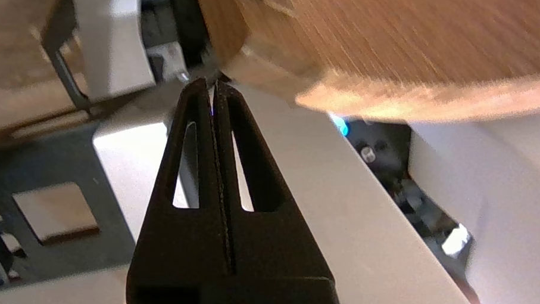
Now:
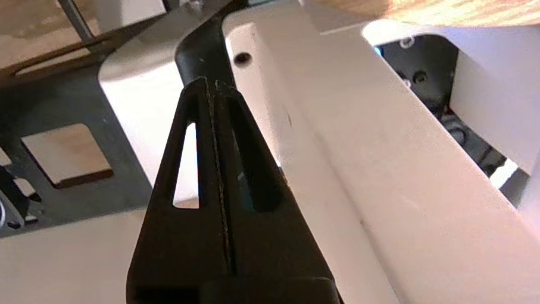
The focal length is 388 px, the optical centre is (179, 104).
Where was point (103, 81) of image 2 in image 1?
[98, 144]
